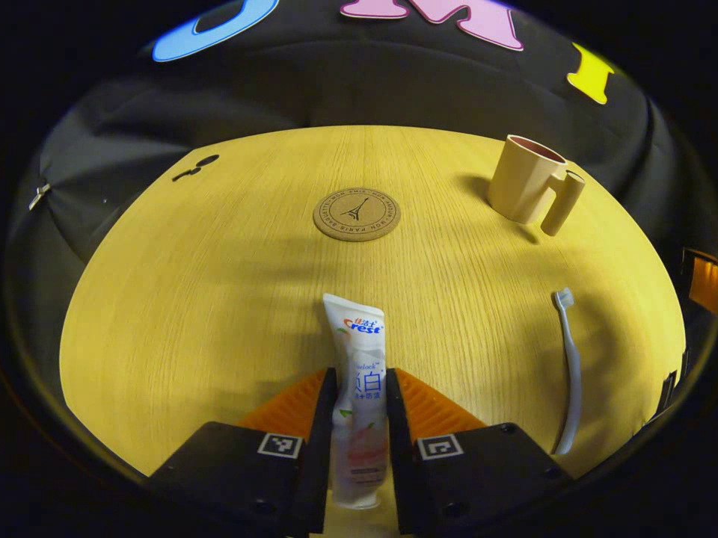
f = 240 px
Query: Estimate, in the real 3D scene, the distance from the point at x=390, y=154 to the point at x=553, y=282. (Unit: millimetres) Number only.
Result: 310
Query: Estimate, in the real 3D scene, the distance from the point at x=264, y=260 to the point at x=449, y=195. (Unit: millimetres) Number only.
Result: 229
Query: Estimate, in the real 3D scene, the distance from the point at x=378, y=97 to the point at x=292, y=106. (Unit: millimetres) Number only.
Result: 179
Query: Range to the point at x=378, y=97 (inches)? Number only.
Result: 14.3
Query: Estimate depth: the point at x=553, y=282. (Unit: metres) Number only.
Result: 0.187
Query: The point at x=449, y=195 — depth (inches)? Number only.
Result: 10.6
